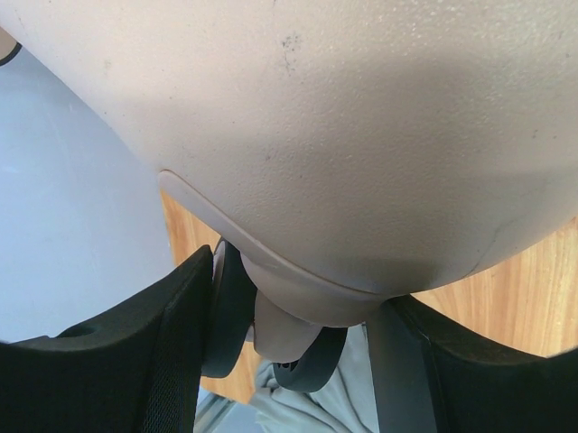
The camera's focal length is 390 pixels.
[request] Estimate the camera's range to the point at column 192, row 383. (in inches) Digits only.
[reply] 3.8
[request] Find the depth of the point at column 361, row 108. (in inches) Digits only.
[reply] 2.4
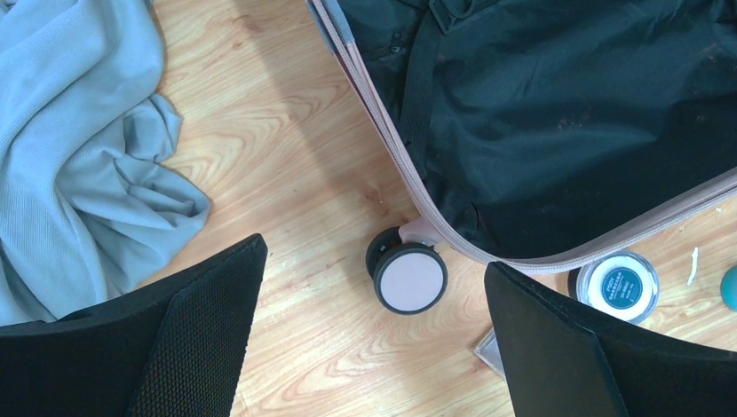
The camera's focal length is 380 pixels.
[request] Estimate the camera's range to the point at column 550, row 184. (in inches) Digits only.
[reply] 11.9
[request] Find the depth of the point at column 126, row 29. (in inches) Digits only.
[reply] 11.7
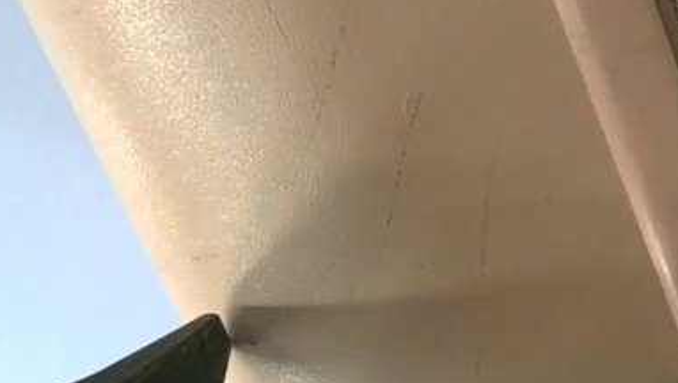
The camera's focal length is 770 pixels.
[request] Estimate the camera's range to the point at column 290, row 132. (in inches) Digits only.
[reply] 5.5
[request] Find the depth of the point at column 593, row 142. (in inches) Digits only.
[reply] 5.0
